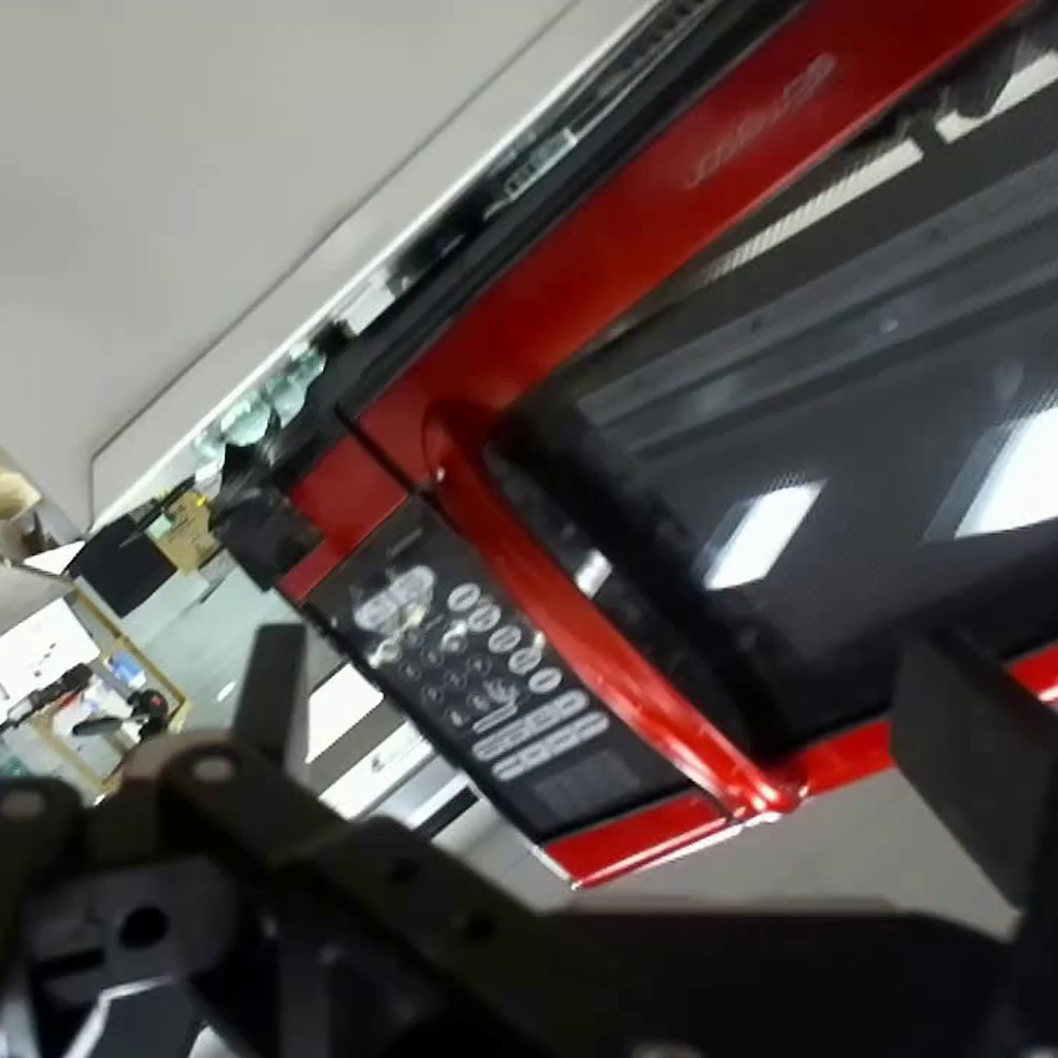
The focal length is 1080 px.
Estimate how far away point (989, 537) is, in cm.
38.0
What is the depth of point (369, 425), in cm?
43.1
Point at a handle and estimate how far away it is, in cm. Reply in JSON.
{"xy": [600, 651], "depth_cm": 40.3}
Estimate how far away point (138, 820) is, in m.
0.114
